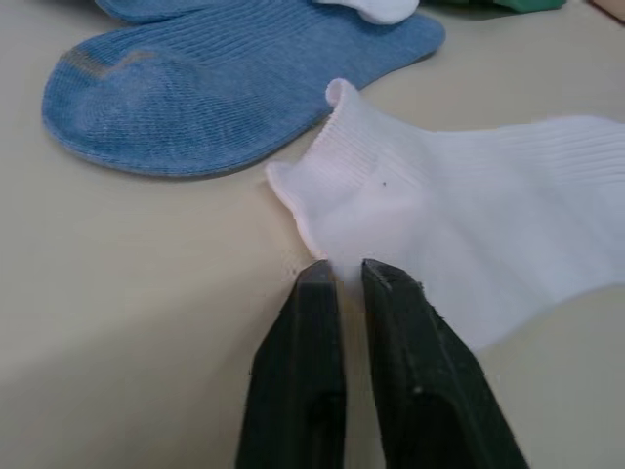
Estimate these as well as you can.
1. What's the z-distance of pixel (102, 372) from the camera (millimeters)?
around 78 mm
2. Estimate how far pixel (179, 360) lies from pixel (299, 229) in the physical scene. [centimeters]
around 4.6 cm
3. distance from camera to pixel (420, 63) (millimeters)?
around 200 mm
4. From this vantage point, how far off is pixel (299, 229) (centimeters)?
around 11.0 cm
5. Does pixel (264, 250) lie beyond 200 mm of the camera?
nope
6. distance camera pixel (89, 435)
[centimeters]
around 7.1 cm
